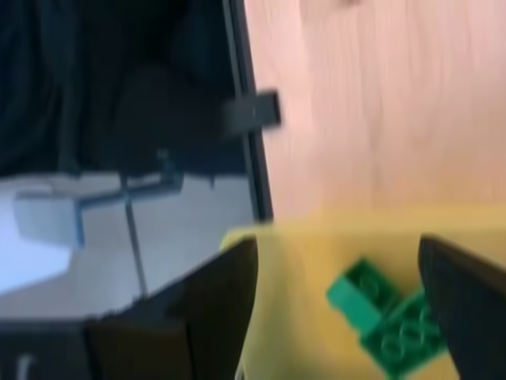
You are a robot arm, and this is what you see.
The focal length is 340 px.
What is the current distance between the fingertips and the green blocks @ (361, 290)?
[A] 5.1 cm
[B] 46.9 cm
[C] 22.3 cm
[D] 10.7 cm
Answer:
D
